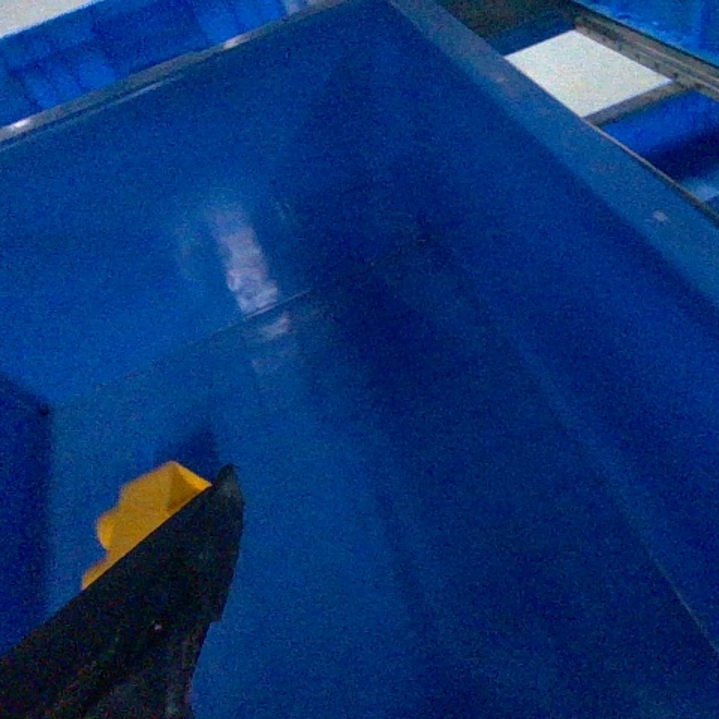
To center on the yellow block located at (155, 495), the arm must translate left.
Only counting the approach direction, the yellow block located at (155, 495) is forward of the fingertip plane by 16.6 cm.
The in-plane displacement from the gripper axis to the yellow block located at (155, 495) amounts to 15.4 cm left and 14.7 cm down.
